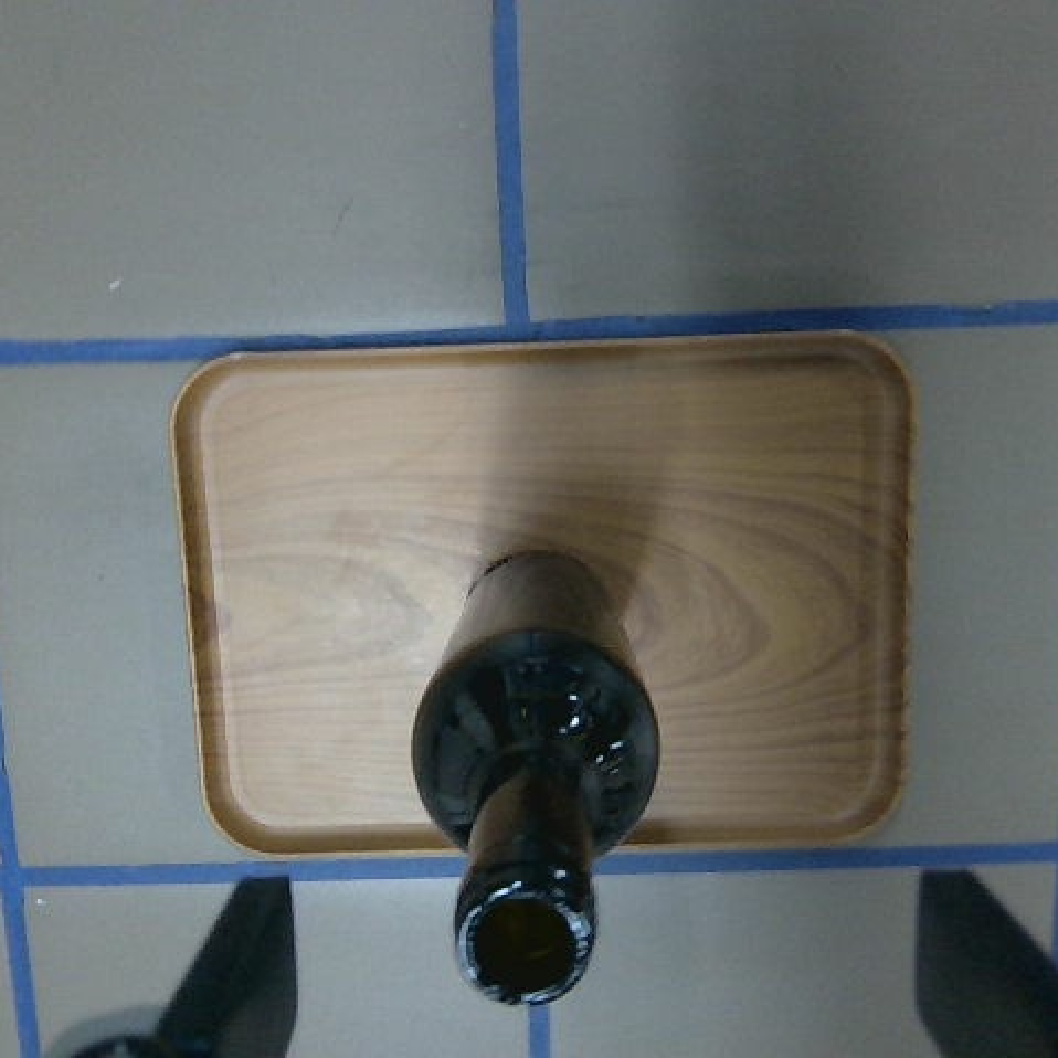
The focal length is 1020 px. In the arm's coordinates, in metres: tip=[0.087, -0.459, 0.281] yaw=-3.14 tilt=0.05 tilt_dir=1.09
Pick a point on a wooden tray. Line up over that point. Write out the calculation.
Wooden tray: at (725, 473)
Going straight down, the gripper lands at: (574, 669)
Gap right in the image ≈ 0.068 m
Gap up in the image ≈ 0.039 m
Image right, in the arm's axes = (cos(yaw), sin(yaw)) = (cos(-3.14), sin(-3.14)) = (-1.000, -0.002)
Image up, in the arm's axes = (-sin(yaw), cos(yaw)) = (0.002, -1.000)
Move = gap right * image right + gap up * image up = 0.068 * (-1.000, -0.002) + 0.039 * (0.002, -1.000) = (-0.068, -0.039) m
Goal = tip + move = (0.087, -0.459) + (-0.068, -0.039) = (0.019, -0.498) m
Distance to move = sqrt((-0.068)^2 + (-0.039)^2) = 0.078 m
Already lined up (within 0.02 m)? 0.078 >= 0.02, so no
